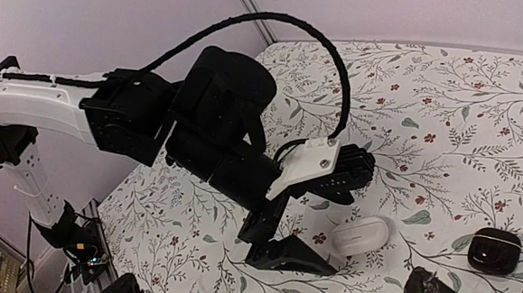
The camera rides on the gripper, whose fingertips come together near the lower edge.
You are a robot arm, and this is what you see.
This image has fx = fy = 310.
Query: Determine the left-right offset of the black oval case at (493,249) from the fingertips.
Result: Right 209 mm.
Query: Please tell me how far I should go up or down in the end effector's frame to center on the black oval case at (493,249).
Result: Down 104 mm.
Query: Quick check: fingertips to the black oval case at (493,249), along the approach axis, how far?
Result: 91 mm.
